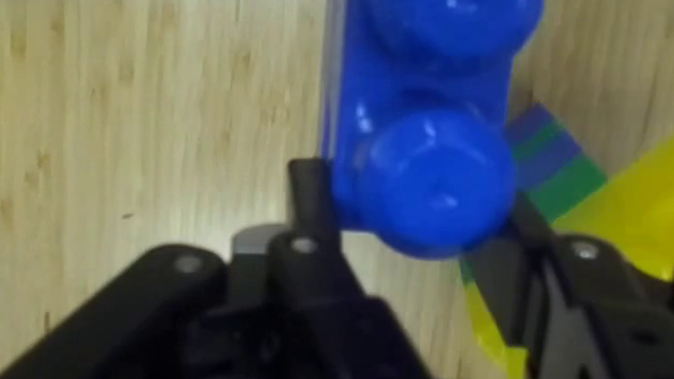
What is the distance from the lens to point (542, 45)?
38.8 centimetres

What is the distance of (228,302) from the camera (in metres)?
0.12

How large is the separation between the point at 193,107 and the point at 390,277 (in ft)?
0.46

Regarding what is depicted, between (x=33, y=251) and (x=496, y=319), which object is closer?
(x=496, y=319)

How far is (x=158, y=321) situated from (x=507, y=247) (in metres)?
0.07

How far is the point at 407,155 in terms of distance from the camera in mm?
132

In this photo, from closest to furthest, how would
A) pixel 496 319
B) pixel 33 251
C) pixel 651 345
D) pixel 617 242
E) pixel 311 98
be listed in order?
pixel 651 345
pixel 496 319
pixel 617 242
pixel 311 98
pixel 33 251

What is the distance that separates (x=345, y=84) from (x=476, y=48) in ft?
0.09

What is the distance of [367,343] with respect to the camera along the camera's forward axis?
97 millimetres

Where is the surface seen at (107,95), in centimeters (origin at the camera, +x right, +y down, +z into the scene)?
(-12.5, -5.1, 41.6)

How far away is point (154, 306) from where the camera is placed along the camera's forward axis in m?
0.11

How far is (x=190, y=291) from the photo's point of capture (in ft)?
0.37

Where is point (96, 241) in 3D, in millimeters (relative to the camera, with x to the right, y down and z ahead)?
(-139, 30, 445)

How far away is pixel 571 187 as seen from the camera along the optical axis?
0.30m

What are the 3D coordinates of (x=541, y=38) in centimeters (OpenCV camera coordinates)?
(9.9, -7.4, 38.7)

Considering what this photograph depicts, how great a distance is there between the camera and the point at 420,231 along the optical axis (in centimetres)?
13.7

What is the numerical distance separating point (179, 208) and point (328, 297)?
13.20 inches

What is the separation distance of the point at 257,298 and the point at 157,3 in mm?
309

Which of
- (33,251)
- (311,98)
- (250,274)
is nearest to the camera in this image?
(250,274)

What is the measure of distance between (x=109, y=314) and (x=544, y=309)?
0.232 feet

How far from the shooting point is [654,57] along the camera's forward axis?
1.264 ft

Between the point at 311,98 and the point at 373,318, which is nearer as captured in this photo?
the point at 373,318

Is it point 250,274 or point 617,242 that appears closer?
point 250,274
